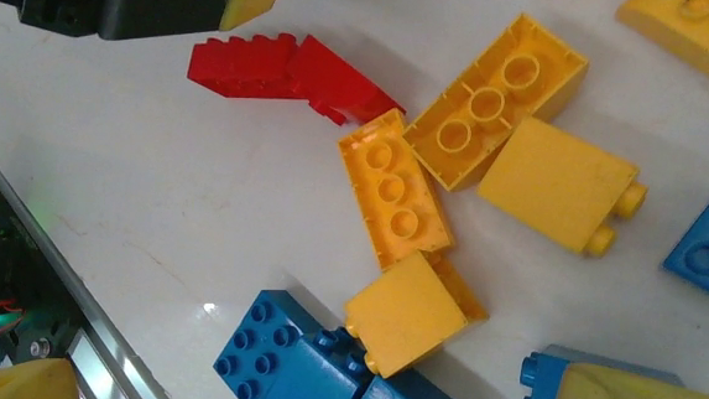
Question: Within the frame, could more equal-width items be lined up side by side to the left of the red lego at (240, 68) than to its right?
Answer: no

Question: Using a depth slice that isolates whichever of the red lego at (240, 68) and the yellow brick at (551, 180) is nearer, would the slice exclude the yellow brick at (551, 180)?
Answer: no

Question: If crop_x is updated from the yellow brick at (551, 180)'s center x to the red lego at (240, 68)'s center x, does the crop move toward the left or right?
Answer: left

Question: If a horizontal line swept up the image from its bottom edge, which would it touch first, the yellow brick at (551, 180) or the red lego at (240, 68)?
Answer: the yellow brick

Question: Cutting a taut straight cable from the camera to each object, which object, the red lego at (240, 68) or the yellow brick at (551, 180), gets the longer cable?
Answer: the red lego

